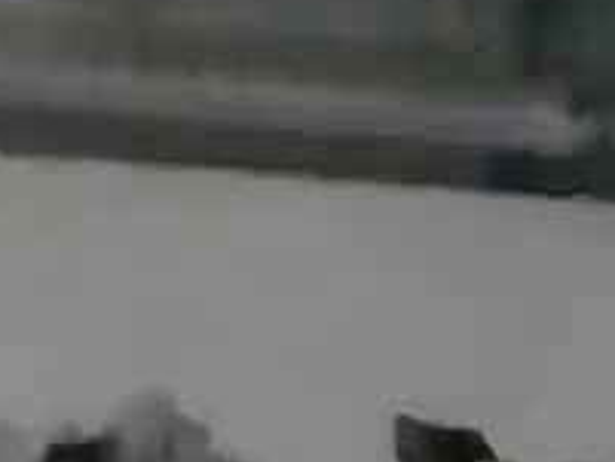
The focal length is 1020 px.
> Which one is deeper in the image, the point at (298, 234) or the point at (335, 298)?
the point at (298, 234)
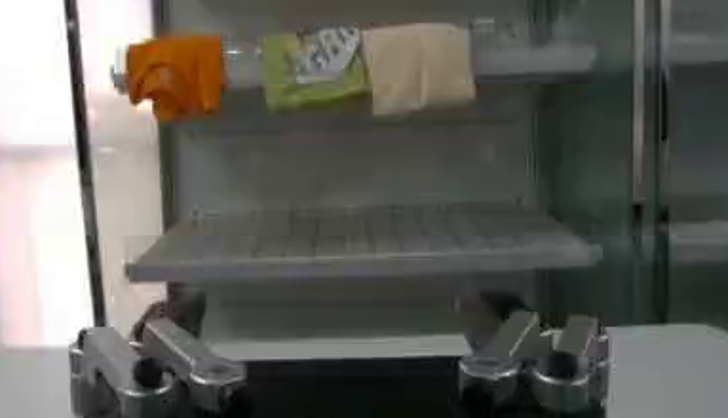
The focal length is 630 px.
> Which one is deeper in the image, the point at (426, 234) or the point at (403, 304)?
the point at (403, 304)
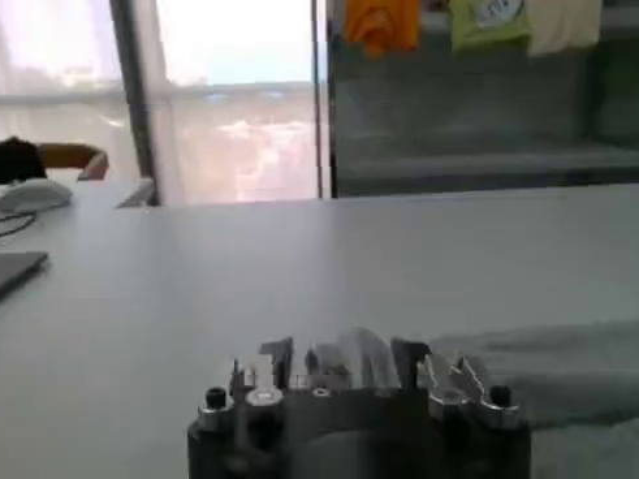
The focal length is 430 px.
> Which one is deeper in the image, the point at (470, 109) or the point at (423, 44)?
the point at (470, 109)
